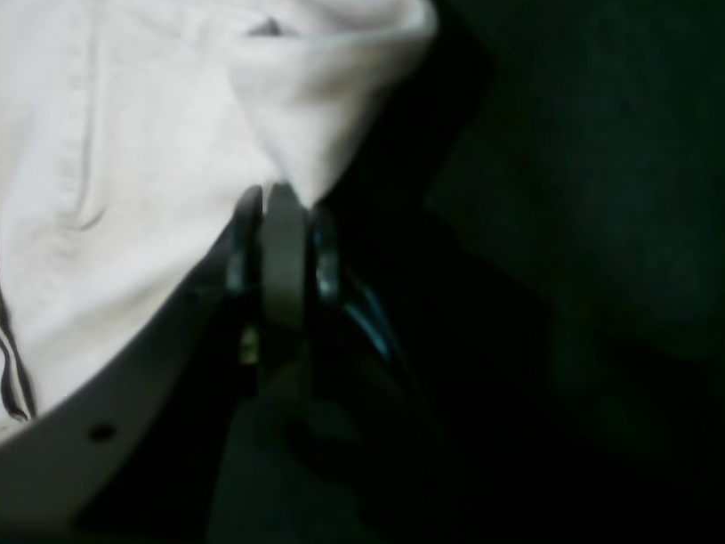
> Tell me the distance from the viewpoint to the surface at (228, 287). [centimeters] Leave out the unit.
8.4
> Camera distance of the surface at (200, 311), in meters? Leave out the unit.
0.079
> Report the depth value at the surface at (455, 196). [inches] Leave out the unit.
4.4
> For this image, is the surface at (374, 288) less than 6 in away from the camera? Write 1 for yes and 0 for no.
1
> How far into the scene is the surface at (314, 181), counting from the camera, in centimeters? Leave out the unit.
10.8
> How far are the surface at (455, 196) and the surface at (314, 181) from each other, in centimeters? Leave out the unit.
3.1
